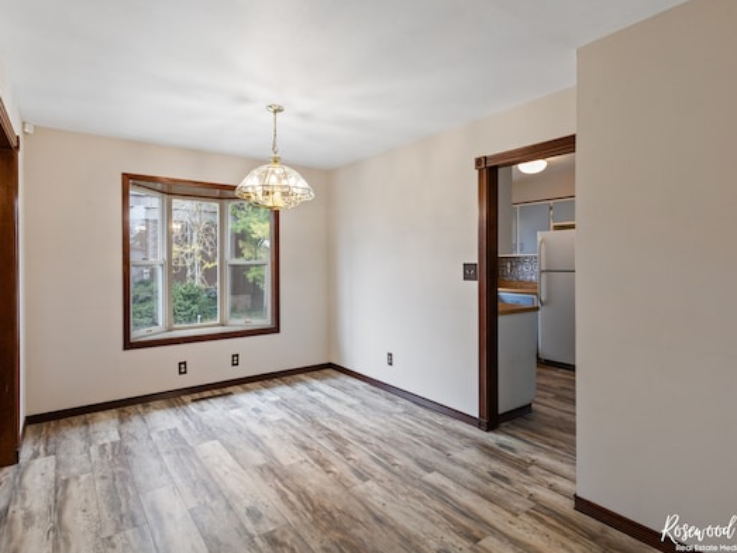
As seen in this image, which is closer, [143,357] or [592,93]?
[592,93]

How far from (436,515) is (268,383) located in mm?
2785

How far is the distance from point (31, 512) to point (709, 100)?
12.5 feet

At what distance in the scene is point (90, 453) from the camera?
9.38 ft

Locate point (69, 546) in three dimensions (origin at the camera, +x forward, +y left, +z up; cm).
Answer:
(192, 140, -126)

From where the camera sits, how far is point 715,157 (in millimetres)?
1766

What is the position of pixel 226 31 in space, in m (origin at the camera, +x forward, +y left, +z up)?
(2.06, 0.70, 1.21)

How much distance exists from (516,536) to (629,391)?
0.89m

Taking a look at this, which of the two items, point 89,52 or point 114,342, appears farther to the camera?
point 114,342

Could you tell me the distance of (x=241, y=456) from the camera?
284cm

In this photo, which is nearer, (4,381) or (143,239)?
(4,381)

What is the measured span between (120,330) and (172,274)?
0.80m

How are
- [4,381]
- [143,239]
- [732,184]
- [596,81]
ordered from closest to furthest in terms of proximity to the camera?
[732,184], [596,81], [4,381], [143,239]

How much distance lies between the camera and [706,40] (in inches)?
70.5

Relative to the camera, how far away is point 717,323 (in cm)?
176

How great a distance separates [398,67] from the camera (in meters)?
2.44

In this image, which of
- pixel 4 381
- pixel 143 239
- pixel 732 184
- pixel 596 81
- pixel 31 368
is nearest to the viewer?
pixel 732 184

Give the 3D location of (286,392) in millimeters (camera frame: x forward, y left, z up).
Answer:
(4200, 833, -1182)

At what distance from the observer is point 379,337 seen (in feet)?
14.4

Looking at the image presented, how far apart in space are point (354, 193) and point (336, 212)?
1.35 ft

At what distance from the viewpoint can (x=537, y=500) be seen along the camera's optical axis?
2313mm

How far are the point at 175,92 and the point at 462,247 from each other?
94.0 inches

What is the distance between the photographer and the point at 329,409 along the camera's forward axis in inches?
147
